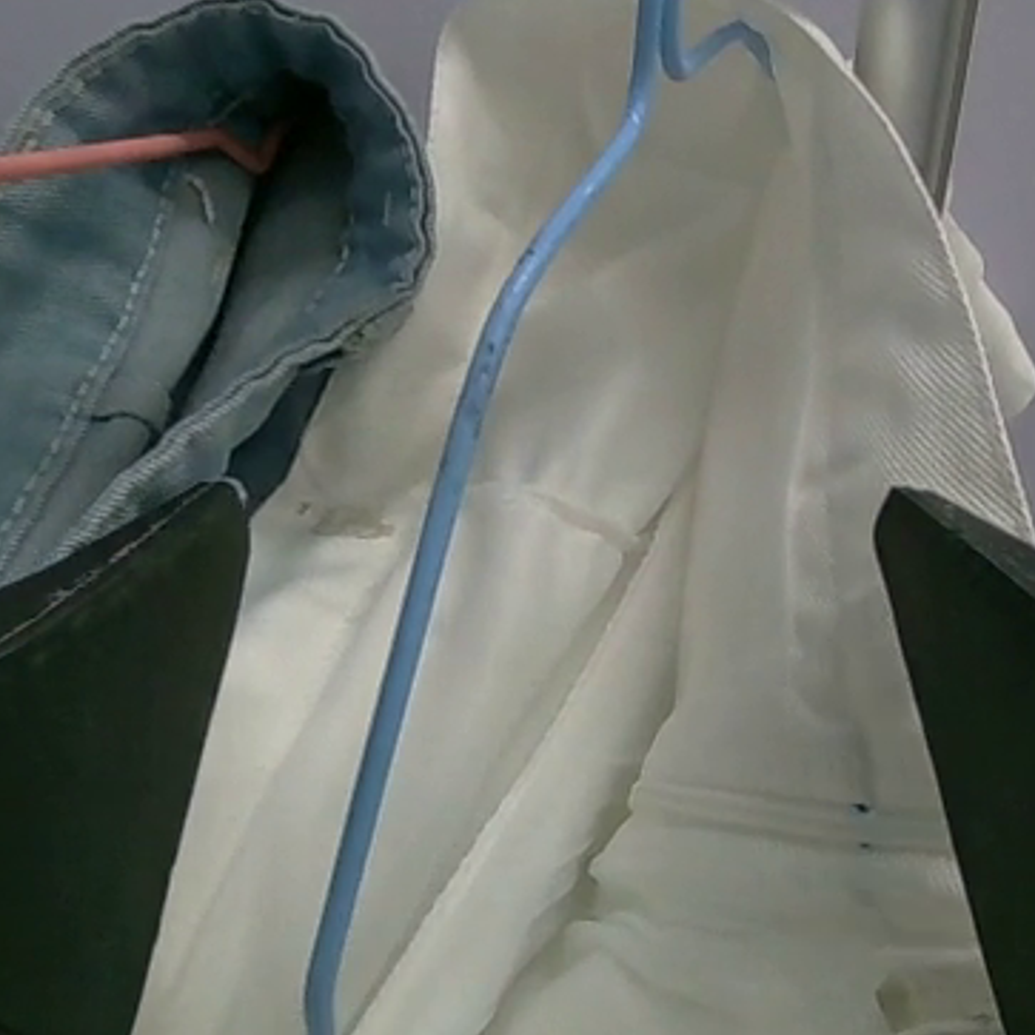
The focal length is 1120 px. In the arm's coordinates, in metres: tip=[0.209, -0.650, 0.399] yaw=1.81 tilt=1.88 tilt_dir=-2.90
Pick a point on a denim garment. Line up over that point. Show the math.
Denim garment: pixel (41, 397)
Spot straight below the gripper: (570, 852)
Error right in the image ≈ -0.101 m
Error up in the image ≈ 0.059 m
Image right, in the arm's axes = (cos(yaw), sin(yaw)) = (cos(1.81), sin(1.81)) = (-0.237, 0.972)
Image up, in the arm's axes = (-sin(yaw), cos(yaw)) = (-0.972, -0.237)
Move = error right * image right + error up * image up = -0.101 * (-0.237, 0.972) + 0.059 * (-0.972, -0.237) = (-0.033, -0.112) m
New position = tip + move = (0.209, -0.650) + (-0.033, -0.112) = (0.176, -0.762) m
Length of the move = sqrt((-0.033)^2 + (-0.112)^2) = 0.117 m
Lined up before moving (within 0.02 m)? 0.117 >= 0.02, so no
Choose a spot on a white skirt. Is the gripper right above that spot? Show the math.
White skirt: pixel (725, 540)
Spot straight below the gripper: (570, 852)
Error right in the image ≈ 0.026 m
Error up in the image ≈ 0.036 m
Image right, in the arm's axes = (cos(yaw), sin(yaw)) = (cos(1.81), sin(1.81)) = (-0.237, 0.972)
Image up, in the arm's axes = (-sin(yaw), cos(yaw)) = (-0.972, -0.237)
Move = error right * image right + error up * image up = 0.026 * (-0.237, 0.972) + 0.036 * (-0.972, -0.237) = (-0.041, 0.017) m
New position = tip + move = (0.209, -0.650) + (-0.041, 0.017) = (0.168, -0.633) m
Length of the move = sqrt((-0.041)^2 + 0.017^2) = 0.044 m
Lined up (within 0.02 m)? 0.044 >= 0.02, so no
